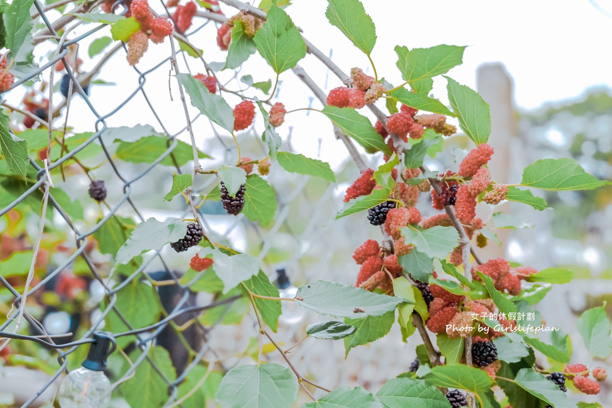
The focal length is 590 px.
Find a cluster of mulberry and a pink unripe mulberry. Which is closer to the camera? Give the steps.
Cluster of mulberry: pixel (229, 24), depth ≈ 42.5 cm
Pink unripe mulberry: pixel (465, 205), depth ≈ 37.0 cm
Comparison: 37.0 < 42.5
Closer: pink unripe mulberry
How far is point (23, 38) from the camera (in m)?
0.329
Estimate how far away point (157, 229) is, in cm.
32.8
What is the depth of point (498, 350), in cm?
38.1
